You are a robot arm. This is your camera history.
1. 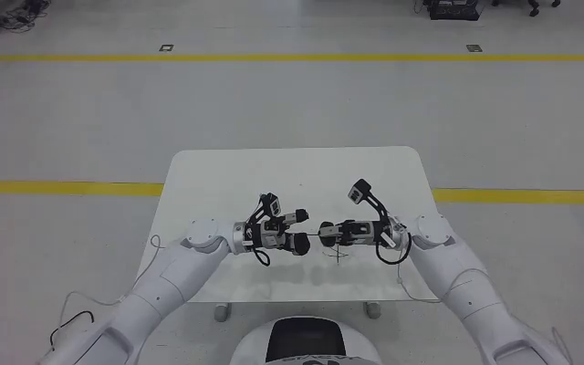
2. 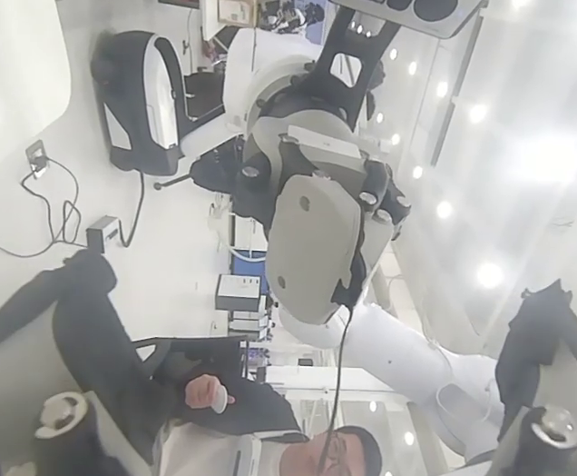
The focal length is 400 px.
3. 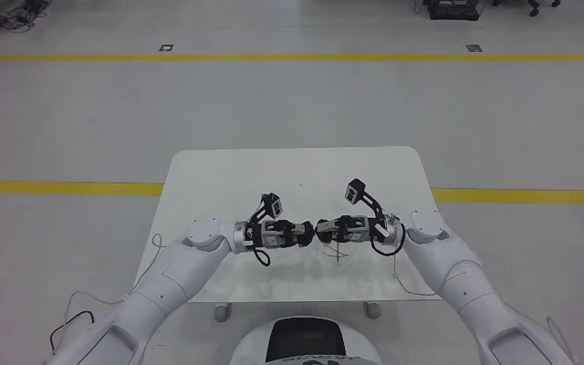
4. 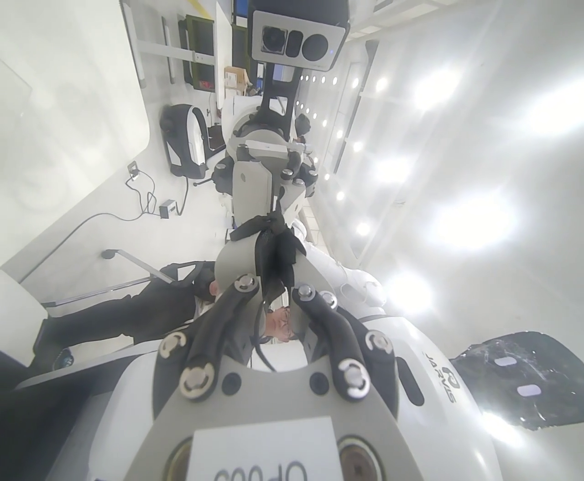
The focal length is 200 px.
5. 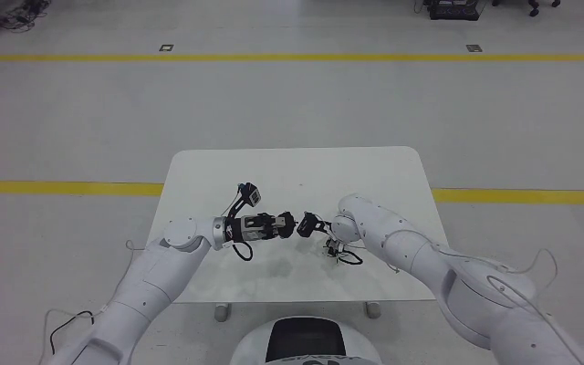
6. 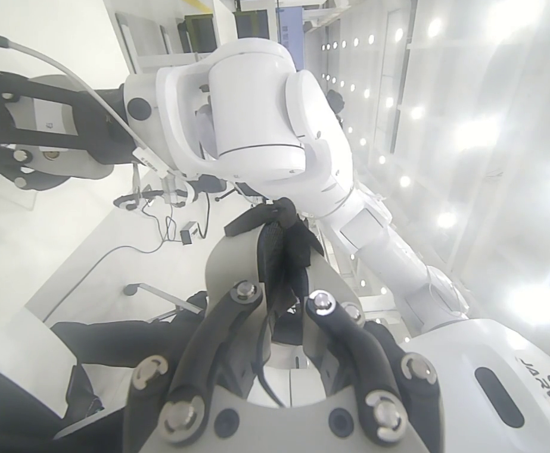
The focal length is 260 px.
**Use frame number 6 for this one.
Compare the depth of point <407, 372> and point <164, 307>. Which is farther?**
Point <164, 307>, it's more distant.

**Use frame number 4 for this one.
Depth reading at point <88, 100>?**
Somewhere near 1.0 feet.

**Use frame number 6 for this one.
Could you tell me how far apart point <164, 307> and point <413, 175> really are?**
They're about 16.8 feet apart.

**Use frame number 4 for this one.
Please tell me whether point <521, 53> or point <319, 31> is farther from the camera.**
The farther one is point <521, 53>.

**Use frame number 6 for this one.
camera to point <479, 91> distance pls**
About 12.7 feet.

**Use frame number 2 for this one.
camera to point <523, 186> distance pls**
About 15.0 feet from the camera.

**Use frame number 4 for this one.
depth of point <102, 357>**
1.4 feet.

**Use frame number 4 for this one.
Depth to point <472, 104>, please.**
Point <472, 104> sits about 10.9 feet away.

